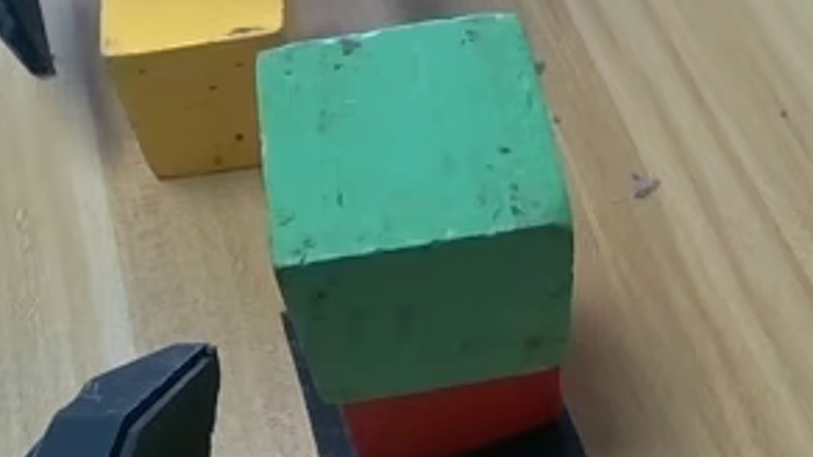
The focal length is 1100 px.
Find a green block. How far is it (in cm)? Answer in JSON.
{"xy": [419, 210], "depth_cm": 13.9}
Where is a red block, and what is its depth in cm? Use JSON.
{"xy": [407, 433], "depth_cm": 18.9}
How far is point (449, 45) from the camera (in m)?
0.153
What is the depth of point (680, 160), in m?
0.238
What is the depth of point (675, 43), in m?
0.255
